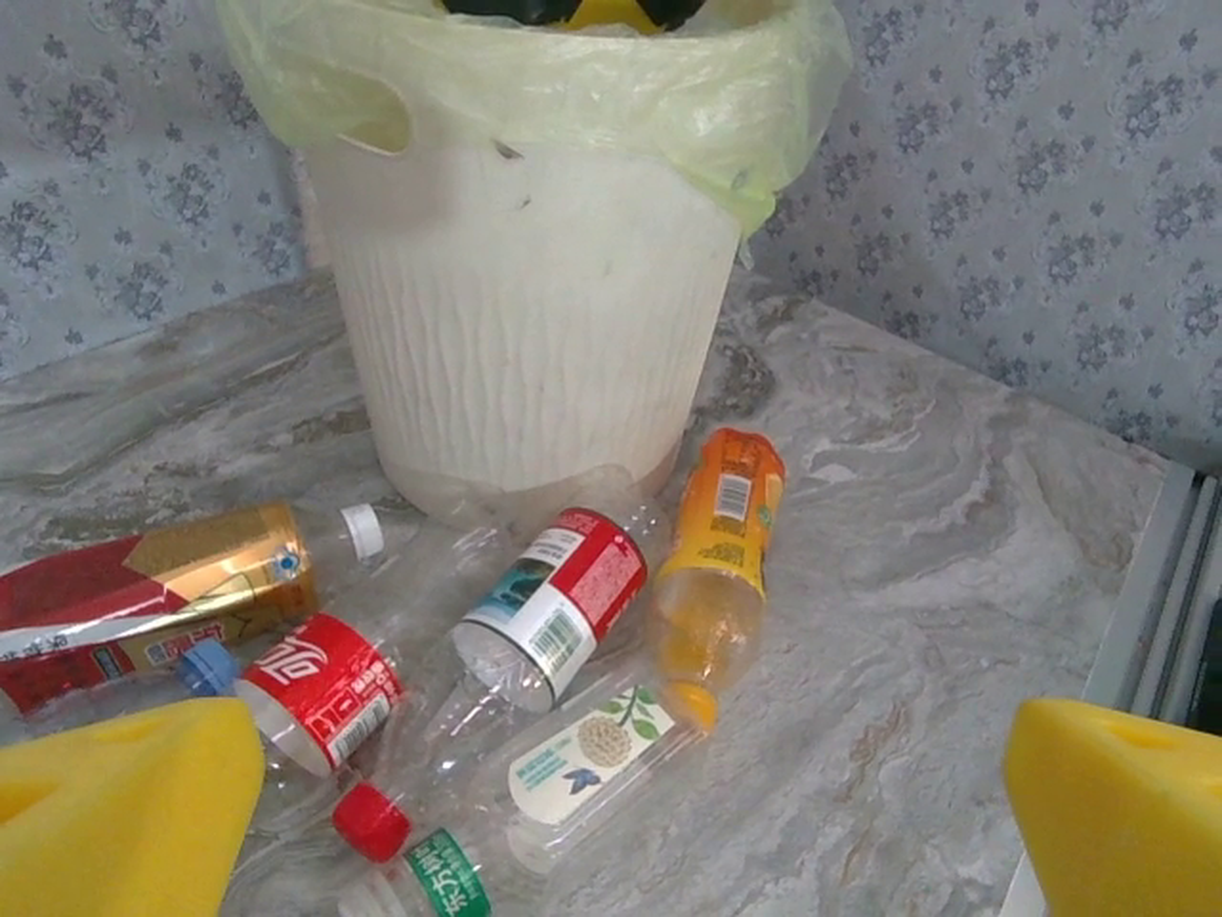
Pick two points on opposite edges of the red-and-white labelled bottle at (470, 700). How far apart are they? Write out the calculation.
True size ≈ 22.1 cm
Endpoints: (346, 838), (652, 502)
Size in the image = √((652 − 346)² + (838 − 502)²) = 454 px
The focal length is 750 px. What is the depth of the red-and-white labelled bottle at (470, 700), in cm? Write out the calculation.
Depth = focal length × true size ÷ size in the image = 750 × 22.1 ÷ 454 = 36.5 cm
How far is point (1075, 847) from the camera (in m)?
0.080
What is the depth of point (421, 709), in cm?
34.3
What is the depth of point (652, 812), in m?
0.361
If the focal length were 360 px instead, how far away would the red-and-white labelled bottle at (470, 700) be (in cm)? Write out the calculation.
Depth = focal length × true size ÷ size in the image = 360 × 22.1 ÷ 454 = 17.5 cm
